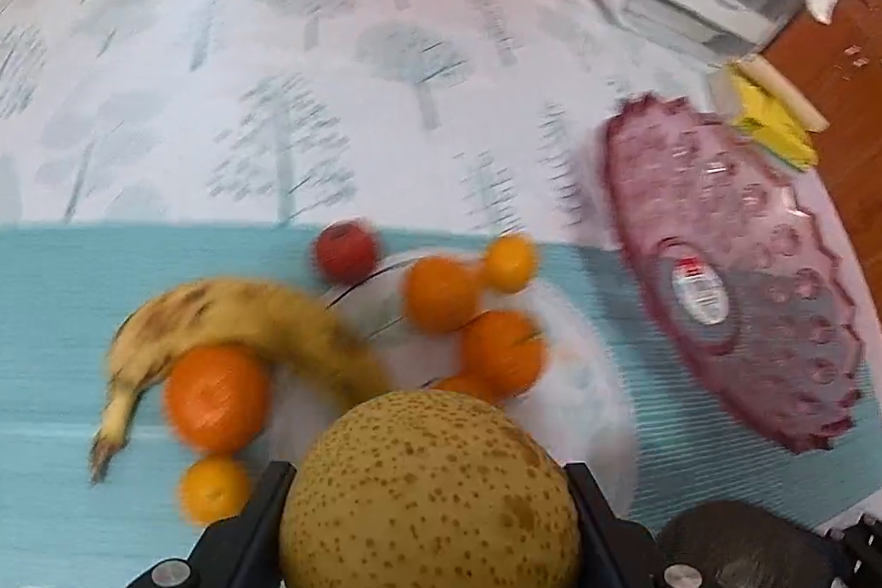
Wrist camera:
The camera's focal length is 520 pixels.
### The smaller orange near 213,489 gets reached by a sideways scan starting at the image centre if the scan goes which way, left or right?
Left

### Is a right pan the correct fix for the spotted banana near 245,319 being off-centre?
No

